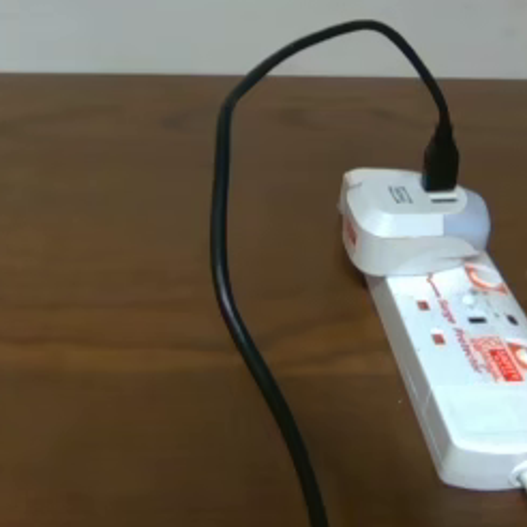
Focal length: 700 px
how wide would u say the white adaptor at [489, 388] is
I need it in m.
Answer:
0.06 metres
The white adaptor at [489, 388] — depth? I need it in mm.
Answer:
284 millimetres
